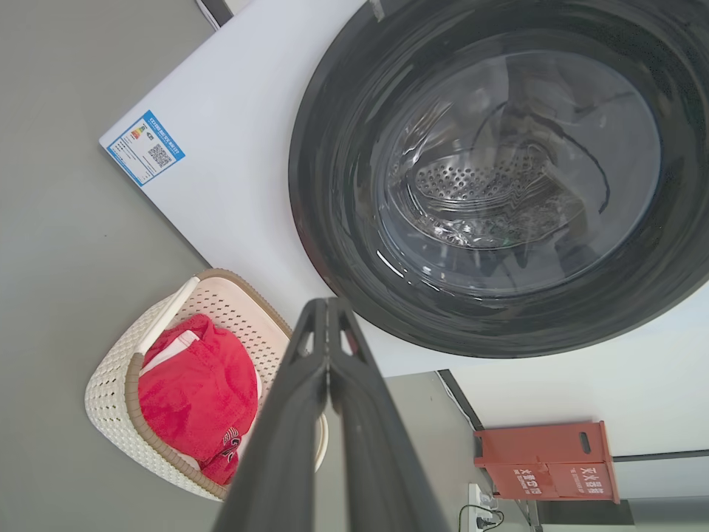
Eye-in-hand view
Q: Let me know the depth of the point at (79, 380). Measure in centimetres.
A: 42.0
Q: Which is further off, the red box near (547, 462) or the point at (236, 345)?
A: red box near (547, 462)
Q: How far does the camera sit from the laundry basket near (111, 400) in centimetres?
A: 34.8
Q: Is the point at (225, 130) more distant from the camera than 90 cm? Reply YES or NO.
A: NO.
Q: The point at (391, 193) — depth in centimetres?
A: 46.7
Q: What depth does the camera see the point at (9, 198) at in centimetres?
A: 40.5
